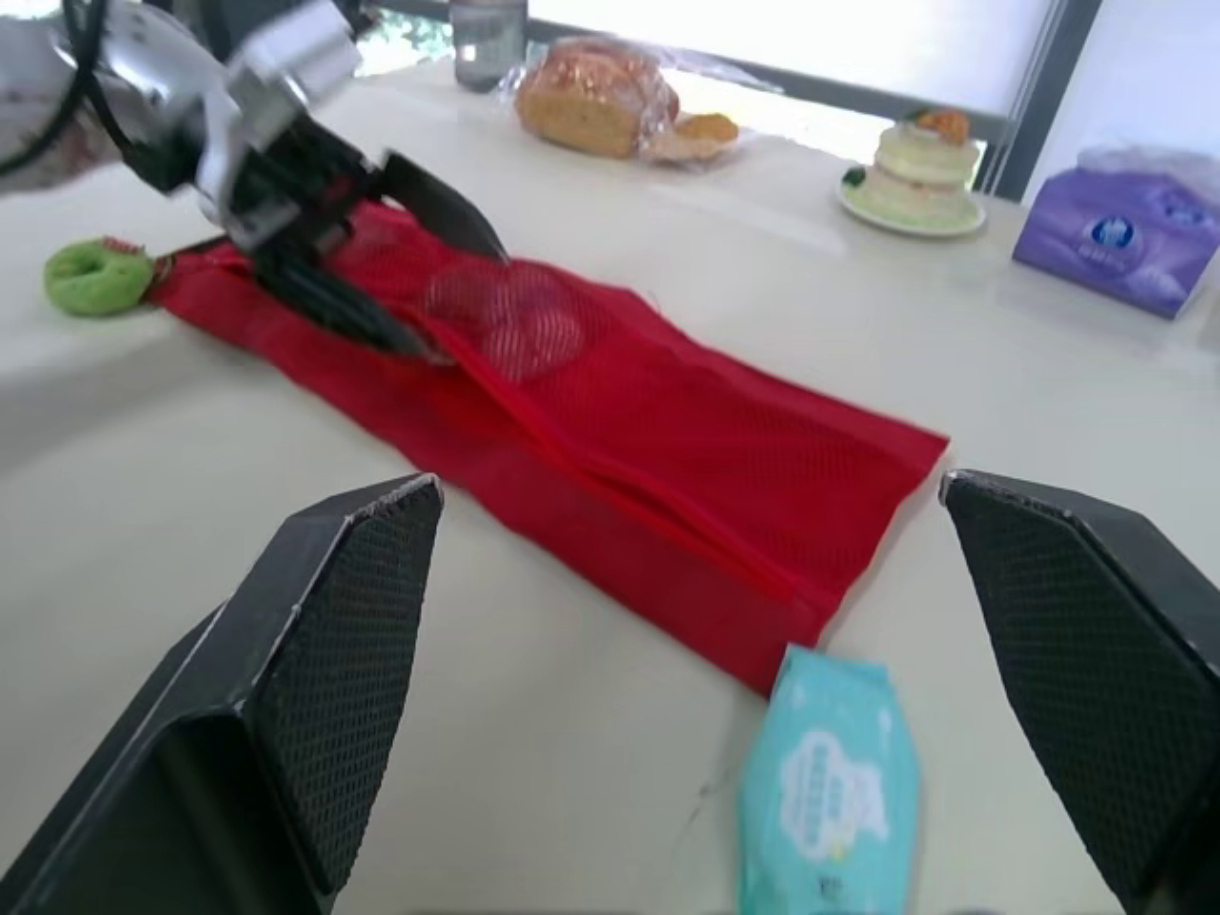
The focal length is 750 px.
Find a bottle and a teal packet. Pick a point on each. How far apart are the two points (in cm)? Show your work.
Bottle: pixel (488, 27), depth ≈ 72.5 cm
Teal packet: pixel (828, 801), depth ≈ 21.3 cm
Offset in the image plane ≈ 55.7 cm
Depth offset = 72.5 − 21.3 = 51.2 cm
Distance = √(offset in the image plane² + depth offset²) = √(55.7² + 51.2²) = 75.7 cm
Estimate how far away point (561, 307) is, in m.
0.408
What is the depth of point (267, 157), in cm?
30.8
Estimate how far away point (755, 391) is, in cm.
38.5
